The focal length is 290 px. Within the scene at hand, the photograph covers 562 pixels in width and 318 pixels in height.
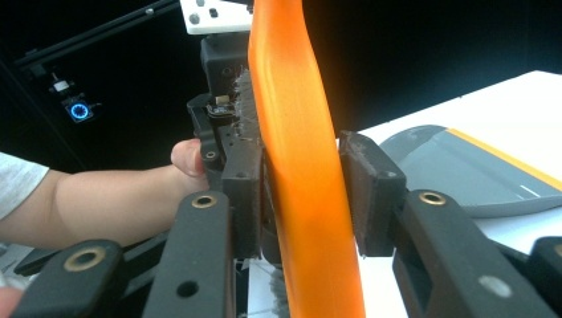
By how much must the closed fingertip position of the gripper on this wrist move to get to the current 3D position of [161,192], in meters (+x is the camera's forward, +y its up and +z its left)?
(0.185, -0.026, 0.132)

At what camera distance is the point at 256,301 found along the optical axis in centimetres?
27.2

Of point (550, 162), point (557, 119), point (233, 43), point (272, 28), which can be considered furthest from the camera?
point (557, 119)

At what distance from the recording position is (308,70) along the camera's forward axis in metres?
0.090

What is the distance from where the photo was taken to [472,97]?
46.0 centimetres

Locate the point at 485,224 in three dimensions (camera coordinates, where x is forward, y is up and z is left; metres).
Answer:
(0.260, -0.059, -0.188)

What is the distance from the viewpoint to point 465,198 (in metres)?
0.290

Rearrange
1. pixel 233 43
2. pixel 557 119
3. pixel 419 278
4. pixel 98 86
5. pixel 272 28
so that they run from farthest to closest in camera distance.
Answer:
pixel 98 86 → pixel 557 119 → pixel 233 43 → pixel 272 28 → pixel 419 278

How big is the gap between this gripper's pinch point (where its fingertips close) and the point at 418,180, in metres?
0.272

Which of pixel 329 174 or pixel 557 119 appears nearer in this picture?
pixel 329 174

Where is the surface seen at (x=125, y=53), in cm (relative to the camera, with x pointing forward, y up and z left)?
(96.1, 35.8, 52.0)

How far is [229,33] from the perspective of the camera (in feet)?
0.536

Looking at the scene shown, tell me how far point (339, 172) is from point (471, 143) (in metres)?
0.348

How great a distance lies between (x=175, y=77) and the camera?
1024 millimetres

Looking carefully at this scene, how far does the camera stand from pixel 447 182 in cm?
31.9

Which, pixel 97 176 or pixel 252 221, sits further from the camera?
pixel 97 176

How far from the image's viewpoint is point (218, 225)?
0.064 m

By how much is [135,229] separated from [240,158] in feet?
0.912

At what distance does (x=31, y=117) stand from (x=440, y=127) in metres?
1.213

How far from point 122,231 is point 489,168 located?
1.332ft

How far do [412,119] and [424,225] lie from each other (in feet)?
1.468

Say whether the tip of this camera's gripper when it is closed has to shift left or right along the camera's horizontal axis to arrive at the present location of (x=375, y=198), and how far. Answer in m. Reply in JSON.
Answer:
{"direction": "right", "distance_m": 0.017}

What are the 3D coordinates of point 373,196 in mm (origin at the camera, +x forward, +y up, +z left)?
(78, -10, -25)

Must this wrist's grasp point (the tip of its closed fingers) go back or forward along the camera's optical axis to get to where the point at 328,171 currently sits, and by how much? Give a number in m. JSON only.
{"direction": "back", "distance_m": 0.023}

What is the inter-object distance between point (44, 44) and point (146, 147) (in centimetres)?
44.9

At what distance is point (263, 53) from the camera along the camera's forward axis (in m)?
0.089
